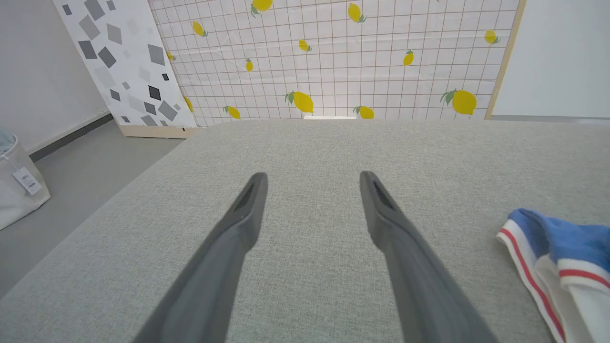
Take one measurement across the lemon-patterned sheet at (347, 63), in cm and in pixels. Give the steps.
Physical span ≈ 125.7 cm
Edge pixels: (171, 63), (501, 63)
Apparent span = 501 - 171 = 330 px
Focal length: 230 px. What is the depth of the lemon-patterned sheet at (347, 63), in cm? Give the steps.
Distance = focal length × physical span / apparent span = 230 × 125.7 / 330 = 87.6 cm
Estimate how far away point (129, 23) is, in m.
0.955
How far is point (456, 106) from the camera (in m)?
0.829
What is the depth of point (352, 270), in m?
0.189
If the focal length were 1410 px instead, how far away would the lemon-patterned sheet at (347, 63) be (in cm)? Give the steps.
Distance = focal length × physical span / apparent span = 1410 × 125.7 / 330 = 537.1 cm
